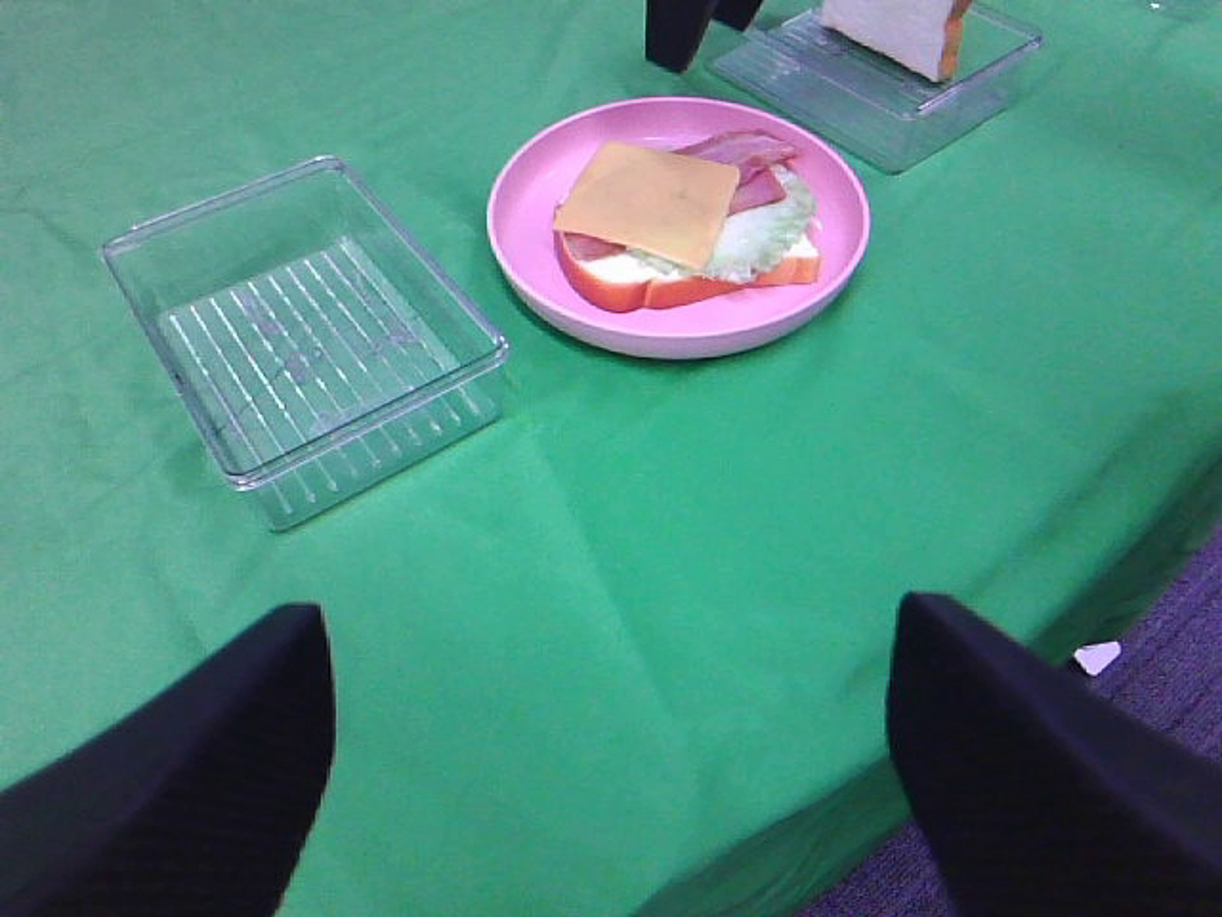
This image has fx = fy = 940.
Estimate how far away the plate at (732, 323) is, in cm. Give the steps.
True size ≈ 20.8 cm
Edges: (487, 227), (869, 227)
Size in pixels = 869 - 487 = 382 px
Distance from the camera = focal length · true size / size in pixels = 940 · 20.8 / 382 = 51.2 cm
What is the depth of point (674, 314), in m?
0.505
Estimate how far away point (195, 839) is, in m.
0.084
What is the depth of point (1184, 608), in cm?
120.9
